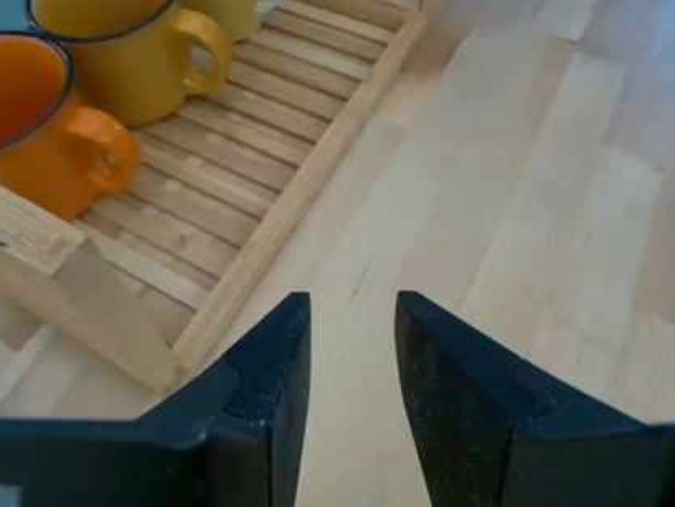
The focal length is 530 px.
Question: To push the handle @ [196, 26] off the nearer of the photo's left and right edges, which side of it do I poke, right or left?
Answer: Right.

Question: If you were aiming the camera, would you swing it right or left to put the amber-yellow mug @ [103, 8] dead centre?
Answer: Left.

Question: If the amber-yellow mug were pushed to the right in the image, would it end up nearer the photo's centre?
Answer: Yes.

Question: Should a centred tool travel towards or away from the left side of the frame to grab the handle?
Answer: Towards.

